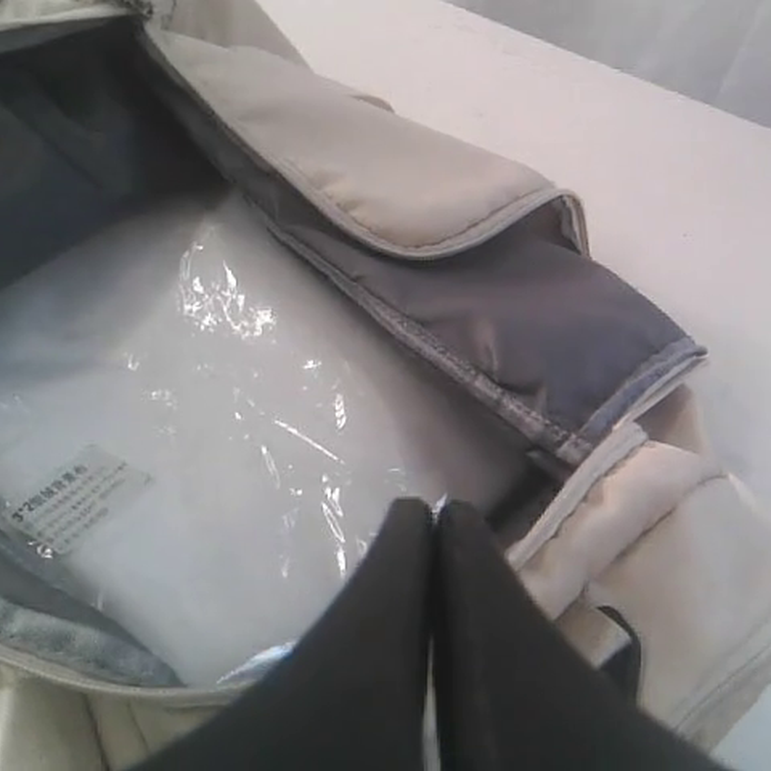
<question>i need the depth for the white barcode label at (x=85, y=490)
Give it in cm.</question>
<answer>30.9 cm.</answer>
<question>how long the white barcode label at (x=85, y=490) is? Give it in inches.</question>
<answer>1.7 in.</answer>
